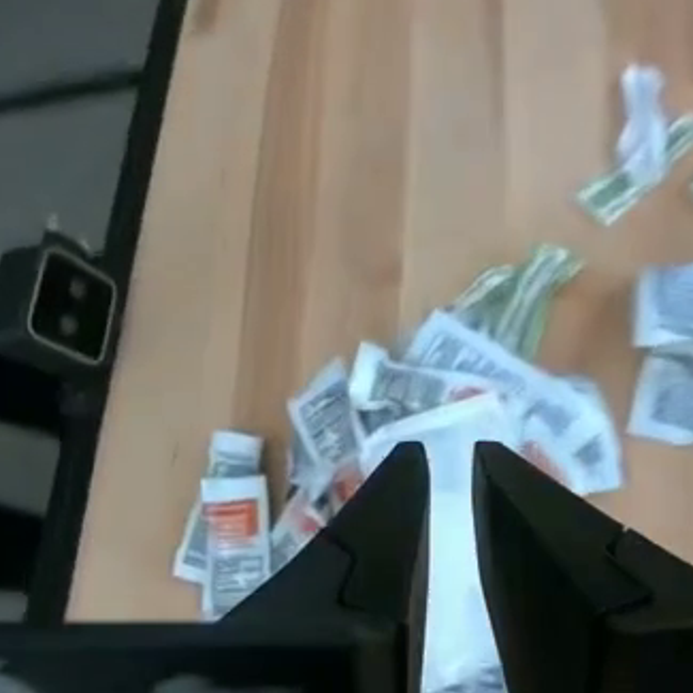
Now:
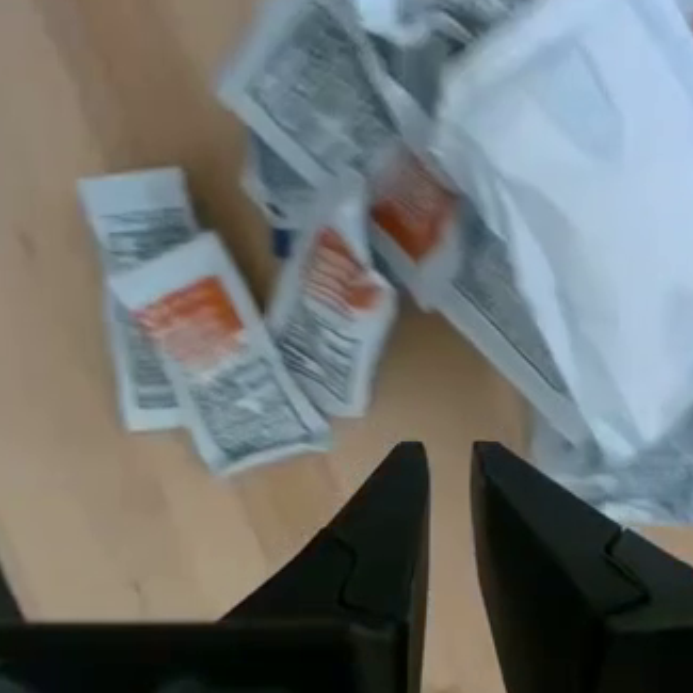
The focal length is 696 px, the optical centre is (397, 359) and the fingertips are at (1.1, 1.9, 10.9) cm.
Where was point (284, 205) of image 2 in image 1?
[299, 472]
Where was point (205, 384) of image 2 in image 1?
[223, 559]
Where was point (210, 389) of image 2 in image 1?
[224, 563]
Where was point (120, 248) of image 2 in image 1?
[217, 470]
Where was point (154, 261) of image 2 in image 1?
[229, 480]
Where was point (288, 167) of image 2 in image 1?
[306, 452]
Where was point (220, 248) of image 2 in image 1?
[264, 486]
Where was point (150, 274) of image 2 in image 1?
[223, 485]
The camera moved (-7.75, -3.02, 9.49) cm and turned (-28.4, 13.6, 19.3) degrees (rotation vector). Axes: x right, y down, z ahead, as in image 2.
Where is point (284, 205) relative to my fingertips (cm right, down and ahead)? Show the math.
Match in image 1: (299, 472)
Lens distortion: small
Without the rotation = (299, 472) rotated by (28.4, -13.6, -19.3) degrees = (101, 179)
Shift in x = 101 − 284 = -183 px
Pixels from centre = 101 − 397 = -296 px
Depth = (focal length × move right − pixels from centre × move ahead) ÷ shift = (696 × (-7.75) − (-296) × 9.49) ÷ (-183) = (-5394 − (-2809.04)) ÷ (-183) = -2584.96 ÷ (-183) = 14.1 cm
Right of the camera = (x − centre x) × depth ÷ focal length = (284 − 397) × 14.1 ÷ 696 = -2.3 cm
Down from the camera = (y − centre y) × depth ÷ focal length = (205 − 359) × 14.1 ÷ 696 = -3.1 cm
Offset = (right, down, depth) − fingertips = (-2.3, -3.1, 14.1) − (1.1, 1.9, 10.9) = (-3.4, -5.0, 3.2) cm
Between the fingers? no
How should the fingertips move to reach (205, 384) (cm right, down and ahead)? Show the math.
Match in image 1: (223, 559)
Lens distortion: small
Without the rotation = (223, 559) rotated by (28.4, -13.6, -19.3) degrees = (66, 292)
Shift in x = 66 − 205 = -139 px
Pixels from centre = 66 − 397 = -331 px
Depth = (focal length × move right − pixels from centre × move ahead) ÷ shift = (696 × (-7.75) − (-331) × 9.49) ÷ (-139) = (-5394 − (-3141.19)) ÷ (-139) = -2252.81 ÷ (-139) = 16.2 cm
Right of the camera = (x − centre x) × depth ÷ focal length = (205 − 397) × 16.2 ÷ 696 = -4.5 cm
Down from the camera = (y − centre y) × depth ÷ focal length = (384 − 359) × 16.2 ÷ 696 = 0.6 cm
Offset = (right, down, depth) − fingertips = (-4.5, 0.6, 16.2) − (1.1, 1.9, 10.9) = (-5.6, -1.3, 5.3) cm
Between the fingers? no
